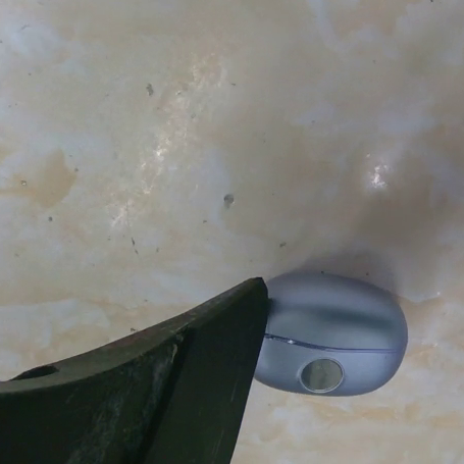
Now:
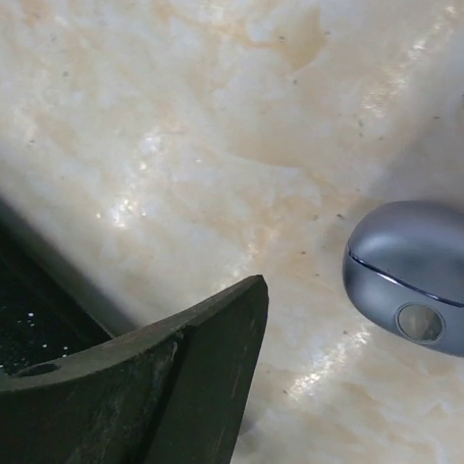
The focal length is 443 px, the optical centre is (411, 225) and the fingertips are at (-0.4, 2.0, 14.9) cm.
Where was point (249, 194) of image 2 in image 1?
[16, 341]
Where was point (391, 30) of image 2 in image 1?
[143, 158]
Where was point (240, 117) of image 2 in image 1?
out of view
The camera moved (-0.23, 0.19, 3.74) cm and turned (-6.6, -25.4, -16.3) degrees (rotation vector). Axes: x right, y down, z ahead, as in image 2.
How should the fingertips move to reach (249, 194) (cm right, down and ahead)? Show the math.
Match in image 1: (16, 341)
Lens distortion: too large to triangulate
Depth ≈ 17.2 cm
Right of the camera = (x − centre x) × depth ÷ focal length = (249 − 411) × 17.2 ÷ 443 = -6.3 cm
Down from the camera = (y − centre y) × depth ÷ focal length = (194 − 225) × 17.2 ÷ 443 = -1.2 cm
Offset = (right, down, depth) − fingertips = (-6.3, -1.2, 17.2) − (-0.4, 2.0, 14.9) = (-5.9, -3.2, 2.3) cm
Would the fingertips close on that exact spot? no
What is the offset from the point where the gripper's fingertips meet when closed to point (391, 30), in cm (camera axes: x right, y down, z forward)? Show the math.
Match in image 1: (143, 158)
Lens distortion: small
Without the rotation = (143, 158) rotated by (6.6, 25.4, 16.3) degrees = (392, 78)
Parallax in y = 78 − 30 = 48 px
Pixels from centre = 78 − 225 = -147 px
Depth = (focal length × move down − pixels from centre × move ahead) ÷ parallax = (443 × 0.19 − (-147) × 3.74) ÷ 48 = (84.17 − (-549.78)) ÷ 48 = 633.95 ÷ 48 = 13.2 cm
Right of the camera = (x − centre x) × depth ÷ focal length = (391 − 411) × 13.2 ÷ 443 = -0.6 cm
Down from the camera = (y − centre y) × depth ÷ focal length = (30 − 225) × 13.2 ÷ 443 = -5.8 cm
Offset = (right, down, depth) − fingertips = (-0.6, -5.8, 13.2) − (-0.4, 2.0, 14.9) = (-0.2, -7.8, -1.7) cm
Would the fingertips close on that exact spot? no
